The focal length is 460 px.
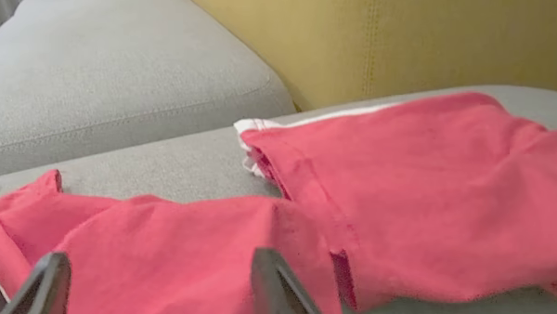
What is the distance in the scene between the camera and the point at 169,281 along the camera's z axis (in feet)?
0.56

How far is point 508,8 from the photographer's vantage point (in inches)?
22.48

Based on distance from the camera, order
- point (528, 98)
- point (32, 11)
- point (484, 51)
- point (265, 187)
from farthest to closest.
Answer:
point (32, 11), point (484, 51), point (528, 98), point (265, 187)

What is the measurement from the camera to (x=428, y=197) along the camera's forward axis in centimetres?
21.0

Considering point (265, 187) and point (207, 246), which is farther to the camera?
point (265, 187)

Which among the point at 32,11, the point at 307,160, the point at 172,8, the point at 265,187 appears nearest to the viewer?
the point at 307,160

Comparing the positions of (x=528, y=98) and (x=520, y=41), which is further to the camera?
(x=520, y=41)

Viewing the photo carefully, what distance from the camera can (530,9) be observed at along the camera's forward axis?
581mm

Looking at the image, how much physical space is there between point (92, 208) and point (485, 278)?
16.5 cm

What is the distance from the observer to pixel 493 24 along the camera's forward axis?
573mm

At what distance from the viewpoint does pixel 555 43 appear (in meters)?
0.61

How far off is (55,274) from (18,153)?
0.50 meters

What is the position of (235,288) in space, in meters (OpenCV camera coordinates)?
(-0.014, 0.044, 0.153)

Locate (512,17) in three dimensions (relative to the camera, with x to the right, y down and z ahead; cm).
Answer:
(23.7, -14.2, 57.7)

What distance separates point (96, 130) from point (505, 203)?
0.45 meters

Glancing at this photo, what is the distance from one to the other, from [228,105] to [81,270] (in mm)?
430

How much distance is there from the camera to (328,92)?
0.63 meters

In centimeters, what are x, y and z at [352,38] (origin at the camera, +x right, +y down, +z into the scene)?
(7.7, -13.0, 57.8)

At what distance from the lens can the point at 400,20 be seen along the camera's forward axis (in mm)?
551

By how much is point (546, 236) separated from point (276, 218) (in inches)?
3.88

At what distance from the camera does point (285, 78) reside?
739 mm

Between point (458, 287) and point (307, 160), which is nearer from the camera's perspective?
point (458, 287)

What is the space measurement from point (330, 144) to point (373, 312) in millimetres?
89
